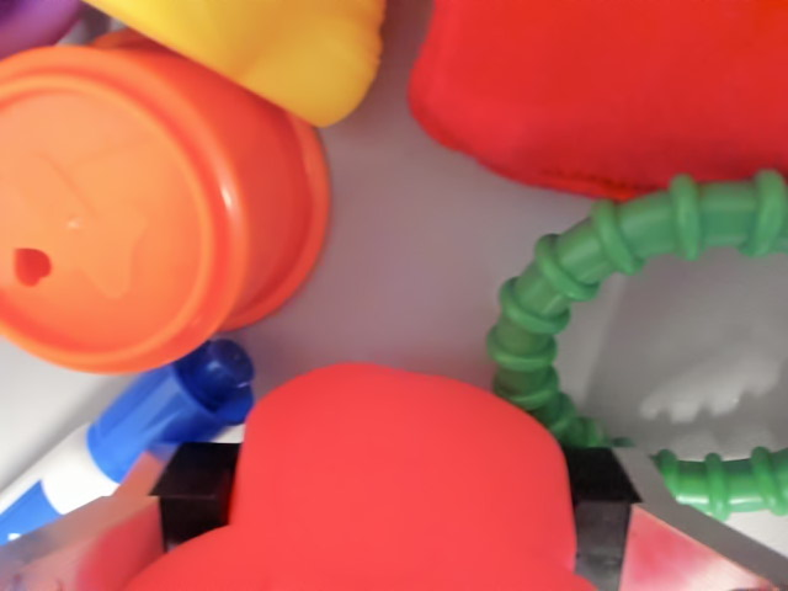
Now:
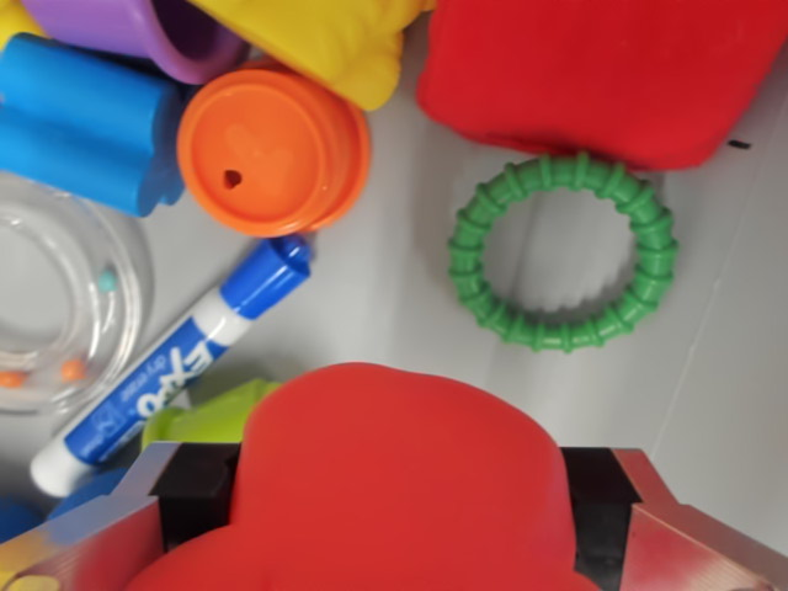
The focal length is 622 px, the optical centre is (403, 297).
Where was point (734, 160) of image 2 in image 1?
out of view
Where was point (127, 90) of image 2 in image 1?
out of view
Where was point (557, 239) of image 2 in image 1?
[666, 351]
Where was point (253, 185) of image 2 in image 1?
[74, 277]
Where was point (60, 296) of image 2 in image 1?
out of view
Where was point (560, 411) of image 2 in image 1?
out of view
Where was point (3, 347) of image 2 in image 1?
out of view
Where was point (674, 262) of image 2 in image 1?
out of view
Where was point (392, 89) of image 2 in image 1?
[364, 85]
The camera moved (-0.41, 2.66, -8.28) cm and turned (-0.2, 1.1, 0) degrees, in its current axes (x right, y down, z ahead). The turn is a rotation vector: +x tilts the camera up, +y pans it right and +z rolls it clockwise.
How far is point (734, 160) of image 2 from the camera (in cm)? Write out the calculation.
Match in image 1: out of view, so can't triangulate
Depth by eye ≈ 17.4 cm
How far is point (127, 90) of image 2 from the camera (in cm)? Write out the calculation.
Match in image 1: out of view, so can't triangulate
Depth by eye ≈ 15.4 cm
